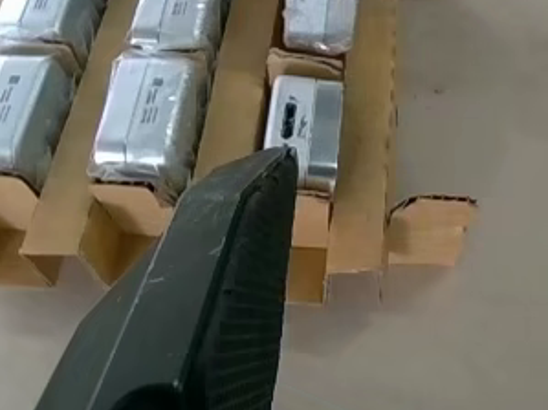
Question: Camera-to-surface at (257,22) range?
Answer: 25.1 cm

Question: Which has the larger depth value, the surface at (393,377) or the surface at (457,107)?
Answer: the surface at (457,107)

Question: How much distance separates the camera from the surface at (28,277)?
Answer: 24.6 cm

